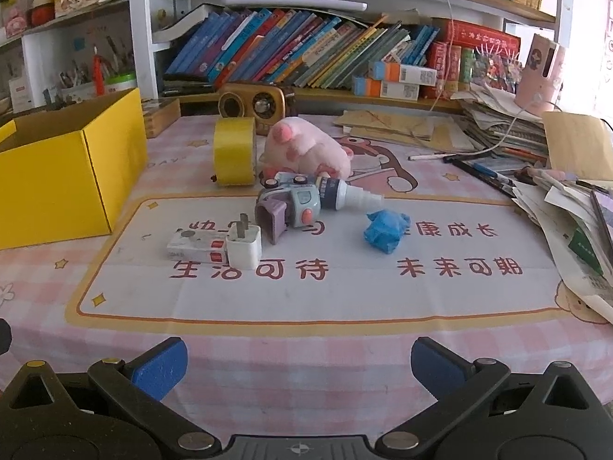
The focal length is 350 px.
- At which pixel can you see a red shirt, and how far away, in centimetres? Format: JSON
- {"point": null, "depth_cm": null}
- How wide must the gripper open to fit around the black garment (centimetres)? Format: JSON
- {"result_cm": null}
- Where in the image can you see a yellow tape roll? Format: JSON
- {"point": [233, 157]}
- glue bottle visible? Format: JSON
- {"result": true}
